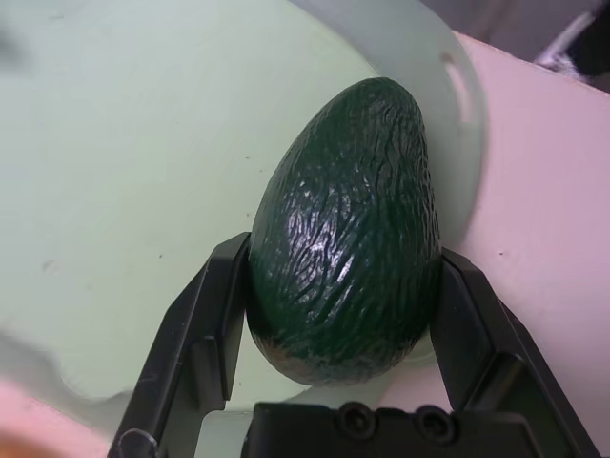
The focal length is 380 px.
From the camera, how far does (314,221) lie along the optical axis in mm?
95

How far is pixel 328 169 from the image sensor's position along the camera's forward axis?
97 millimetres

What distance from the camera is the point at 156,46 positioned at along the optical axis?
16.0 centimetres

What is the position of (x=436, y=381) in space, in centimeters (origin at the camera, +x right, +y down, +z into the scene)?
(5.6, 6.4, 16.0)

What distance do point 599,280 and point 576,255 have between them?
1.2cm

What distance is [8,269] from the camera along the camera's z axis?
181 millimetres

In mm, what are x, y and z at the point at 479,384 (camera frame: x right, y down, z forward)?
(41, 36, 89)

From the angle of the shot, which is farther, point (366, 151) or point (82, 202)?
point (82, 202)

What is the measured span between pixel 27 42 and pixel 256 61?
11.1cm

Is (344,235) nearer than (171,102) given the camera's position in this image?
Yes

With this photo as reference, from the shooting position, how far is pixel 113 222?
0.17 meters

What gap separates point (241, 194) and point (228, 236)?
0.02m

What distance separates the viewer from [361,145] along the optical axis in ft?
0.32

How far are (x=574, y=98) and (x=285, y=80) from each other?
4.25 inches

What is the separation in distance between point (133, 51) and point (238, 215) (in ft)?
0.28

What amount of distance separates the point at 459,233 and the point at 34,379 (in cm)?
21.5

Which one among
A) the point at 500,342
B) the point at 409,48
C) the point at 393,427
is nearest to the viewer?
the point at 393,427

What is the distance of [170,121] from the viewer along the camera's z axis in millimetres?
161

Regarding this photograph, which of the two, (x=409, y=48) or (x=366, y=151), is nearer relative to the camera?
(x=366, y=151)

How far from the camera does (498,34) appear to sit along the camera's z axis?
5.50 inches

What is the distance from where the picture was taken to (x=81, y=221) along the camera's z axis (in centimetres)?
17.1

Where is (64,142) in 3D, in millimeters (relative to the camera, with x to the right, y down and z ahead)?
(-110, -40, 171)

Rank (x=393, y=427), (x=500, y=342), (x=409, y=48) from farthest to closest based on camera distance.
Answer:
(x=409, y=48) > (x=500, y=342) > (x=393, y=427)
